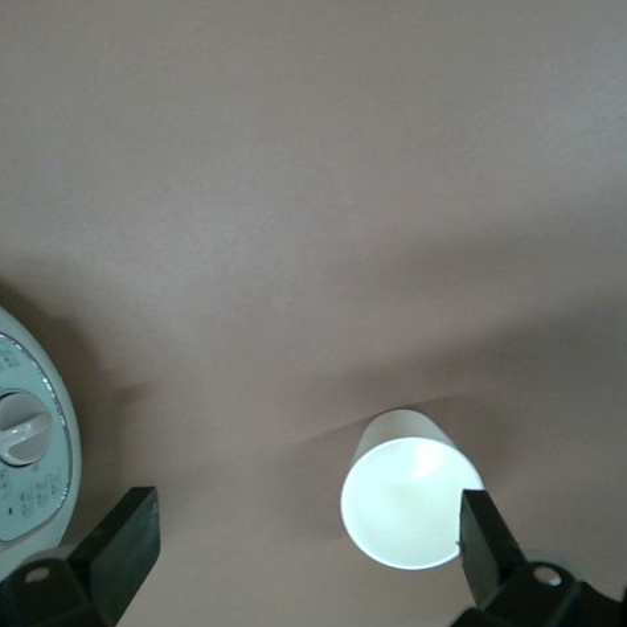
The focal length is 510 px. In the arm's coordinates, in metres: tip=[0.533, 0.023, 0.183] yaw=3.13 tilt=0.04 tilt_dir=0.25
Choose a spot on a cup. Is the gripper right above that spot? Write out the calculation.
Cup: pixel (409, 475)
Going straight down, the gripper lands at: (338, 385)
Error right in the picture ≈ 0.048 m
Error up in the picture ≈ -0.062 m
Picture right, in the arm's axes = (cos(yaw), sin(yaw)) = (cos(3.13), sin(3.13)) = (-1.000, 0.012)
Picture up, in the arm's axes = (-sin(yaw), cos(yaw)) = (-0.012, -1.000)
Move = error right * picture right + error up * picture up = 0.048 * (-1.000, 0.012) + (-0.062) * (-0.012, -1.000) = (-0.047, 0.063) m
Target = tip + move = (0.533, 0.023) + (-0.047, 0.063) = (0.486, 0.086) m
Distance to move = sqrt((-0.047)^2 + 0.063^2) = 0.079 m
Lined up (within 0.02 m)? 0.079 >= 0.02, so no
